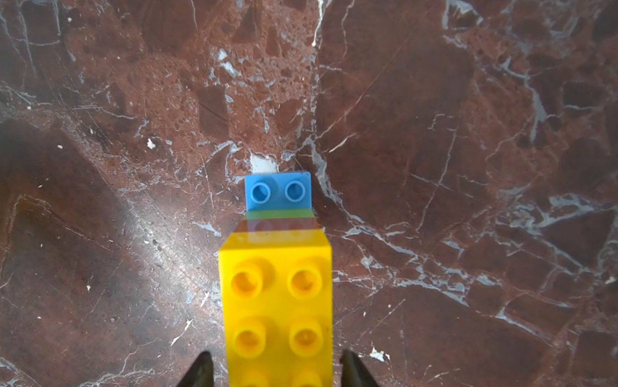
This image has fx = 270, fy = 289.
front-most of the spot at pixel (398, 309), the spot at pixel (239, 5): the spot at pixel (239, 5)
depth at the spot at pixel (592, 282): 21.3 cm
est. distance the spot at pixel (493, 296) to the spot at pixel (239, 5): 25.2 cm
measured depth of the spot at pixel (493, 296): 20.9 cm
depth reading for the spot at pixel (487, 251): 20.4 cm
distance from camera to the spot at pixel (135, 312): 18.8 cm
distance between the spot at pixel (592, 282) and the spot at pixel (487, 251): 7.6 cm
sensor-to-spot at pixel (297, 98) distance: 18.1 cm
